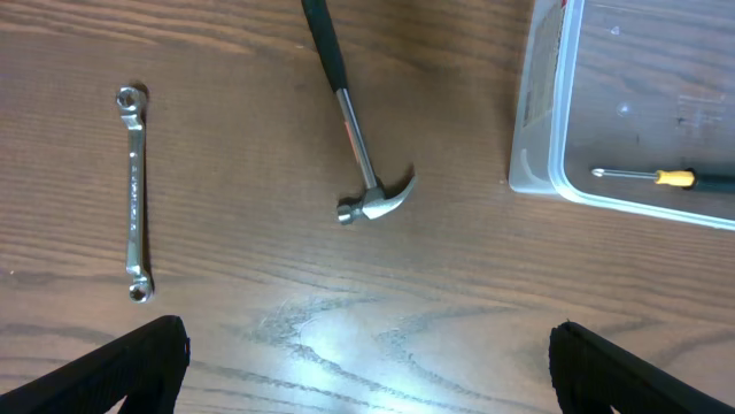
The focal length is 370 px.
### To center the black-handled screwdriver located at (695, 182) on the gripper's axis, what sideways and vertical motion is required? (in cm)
right 25.1 cm; down 3.5 cm

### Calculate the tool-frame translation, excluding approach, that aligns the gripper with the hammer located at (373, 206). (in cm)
right 0.3 cm; down 5.2 cm

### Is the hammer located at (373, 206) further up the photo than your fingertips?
yes

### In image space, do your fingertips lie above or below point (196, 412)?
above

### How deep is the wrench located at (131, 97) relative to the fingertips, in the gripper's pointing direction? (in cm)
roughly 22.8 cm

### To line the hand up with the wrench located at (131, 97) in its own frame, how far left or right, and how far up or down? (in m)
left 0.187 m; up 0.022 m

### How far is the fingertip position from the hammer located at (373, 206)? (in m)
roughly 0.191 m

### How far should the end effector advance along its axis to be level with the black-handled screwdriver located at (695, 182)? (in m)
roughly 0.194 m

